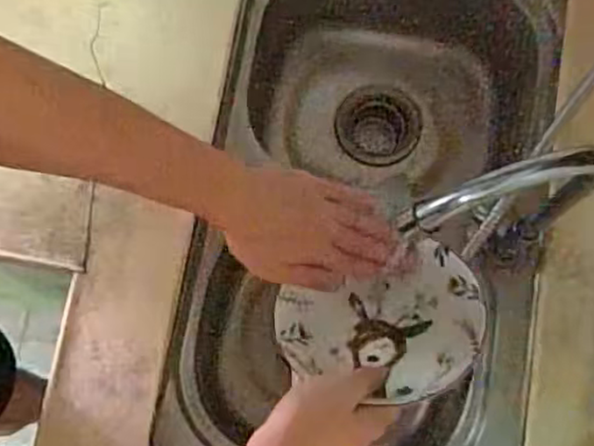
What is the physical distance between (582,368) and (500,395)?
0.085 meters

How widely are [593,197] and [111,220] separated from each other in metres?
0.491

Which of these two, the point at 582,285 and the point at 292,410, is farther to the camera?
the point at 582,285

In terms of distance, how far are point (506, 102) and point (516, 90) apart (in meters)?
0.018

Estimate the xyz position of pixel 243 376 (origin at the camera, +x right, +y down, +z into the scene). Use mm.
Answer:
(-62, 181, 788)

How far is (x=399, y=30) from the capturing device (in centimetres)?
88.3

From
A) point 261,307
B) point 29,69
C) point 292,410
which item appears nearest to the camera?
point 29,69

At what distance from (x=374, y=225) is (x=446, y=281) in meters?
0.079

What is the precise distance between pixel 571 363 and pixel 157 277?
427 mm

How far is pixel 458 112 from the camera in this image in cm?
88.8

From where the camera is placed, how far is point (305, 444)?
49.1 centimetres

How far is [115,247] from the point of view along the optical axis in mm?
692

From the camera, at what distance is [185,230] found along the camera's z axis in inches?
27.77

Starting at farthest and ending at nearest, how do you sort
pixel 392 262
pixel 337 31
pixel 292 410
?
pixel 337 31 > pixel 392 262 > pixel 292 410

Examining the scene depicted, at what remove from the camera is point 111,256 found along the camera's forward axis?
0.690 meters

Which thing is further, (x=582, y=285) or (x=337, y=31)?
(x=337, y=31)

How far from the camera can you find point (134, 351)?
665mm

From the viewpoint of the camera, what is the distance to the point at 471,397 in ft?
2.216

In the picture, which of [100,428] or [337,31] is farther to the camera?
[337,31]

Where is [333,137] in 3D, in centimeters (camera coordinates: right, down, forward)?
(4.9, -11.5, 92.5)

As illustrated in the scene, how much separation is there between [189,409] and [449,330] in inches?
10.40

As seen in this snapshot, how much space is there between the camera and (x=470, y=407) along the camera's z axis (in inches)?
26.48

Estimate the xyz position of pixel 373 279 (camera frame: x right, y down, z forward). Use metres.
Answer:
(0.068, 0.051, 0.603)
